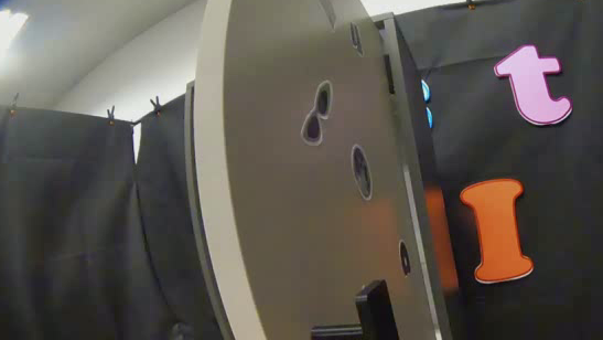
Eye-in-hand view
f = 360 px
Looking at this photo, would you say pixel (494, 273) is nearer to the camera than pixel (481, 0)?
A: No
B: Yes
B
Calculate the distance from pixel (444, 31) to pixel (481, 0).
A: 2.9 inches
B: 6.2 inches
C: 1.3 inches
D: 13.6 inches
B
Camera-to-pixel (498, 27) range?
A: 14.7 inches
B: 30.6 inches
C: 21.2 inches
B
Kindly provide the distance between pixel (494, 273) and pixel (569, 17).
A: 31.4 inches
B: 44.9 inches
A
what depth is pixel (569, 17) at
A: 26.9 inches
B: 124.0 inches
C: 57.8 inches
A
How far away does pixel (481, 68) sit from the point where this was shot?
A: 30.6 inches
B: 15.2 inches
C: 61.6 inches
A
How much distance separates the camera from pixel (444, 31)?
A: 65.2 inches
B: 33.4 inches
C: 17.1 inches
D: 8.7 inches
B
